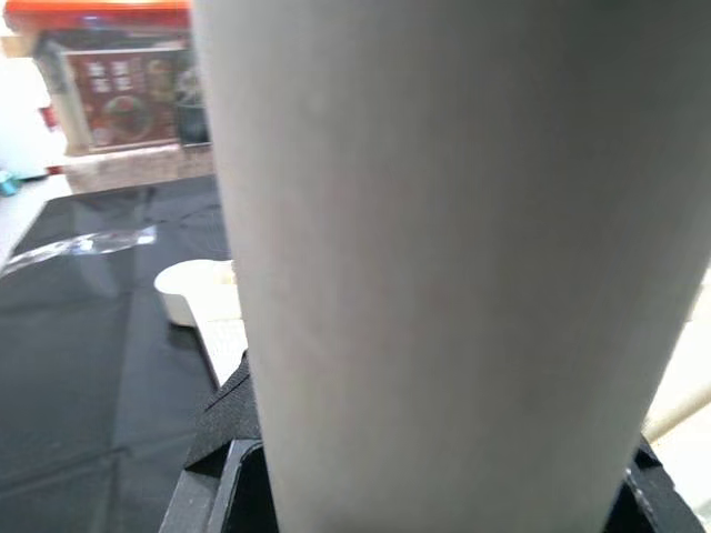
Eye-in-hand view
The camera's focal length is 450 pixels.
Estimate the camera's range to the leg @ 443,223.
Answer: 4 cm
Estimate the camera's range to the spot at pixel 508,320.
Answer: 4 cm
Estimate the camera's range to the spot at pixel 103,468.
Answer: 24 cm
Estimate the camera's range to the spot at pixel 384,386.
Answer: 5 cm
